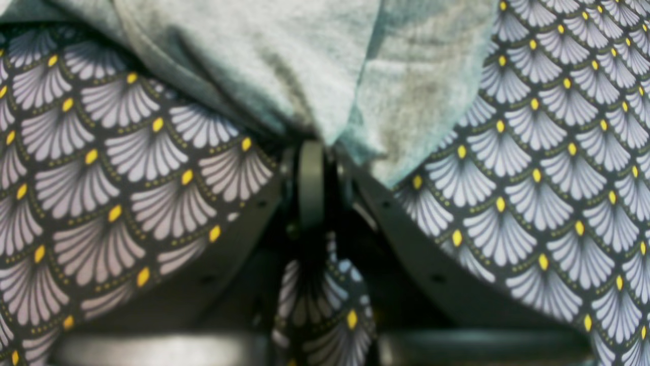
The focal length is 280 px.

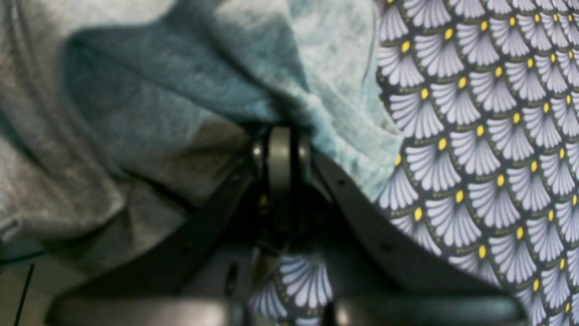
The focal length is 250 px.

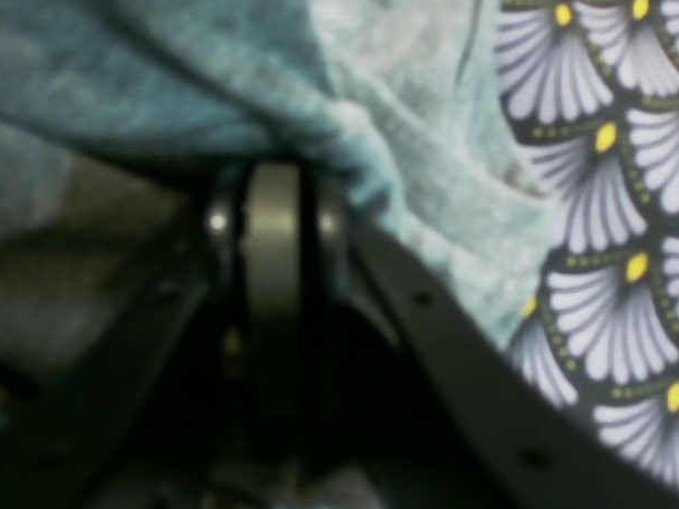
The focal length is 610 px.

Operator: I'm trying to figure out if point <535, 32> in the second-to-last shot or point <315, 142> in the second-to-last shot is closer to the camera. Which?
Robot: Point <315, 142> in the second-to-last shot
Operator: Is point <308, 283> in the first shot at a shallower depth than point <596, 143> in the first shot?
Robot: Yes
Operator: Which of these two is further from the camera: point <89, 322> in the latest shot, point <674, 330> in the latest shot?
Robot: Point <674, 330> in the latest shot
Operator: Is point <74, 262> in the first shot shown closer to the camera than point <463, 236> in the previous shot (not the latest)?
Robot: Yes
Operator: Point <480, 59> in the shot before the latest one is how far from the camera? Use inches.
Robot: 5.4 inches
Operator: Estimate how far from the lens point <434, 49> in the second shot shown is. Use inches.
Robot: 5.2 inches
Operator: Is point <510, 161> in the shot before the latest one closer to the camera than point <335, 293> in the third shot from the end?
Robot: No
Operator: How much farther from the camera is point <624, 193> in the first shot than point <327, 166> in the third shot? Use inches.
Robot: 1.1 inches
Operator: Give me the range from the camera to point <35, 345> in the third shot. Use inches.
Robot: 3.7 inches
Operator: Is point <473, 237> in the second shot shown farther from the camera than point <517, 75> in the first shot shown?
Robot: No
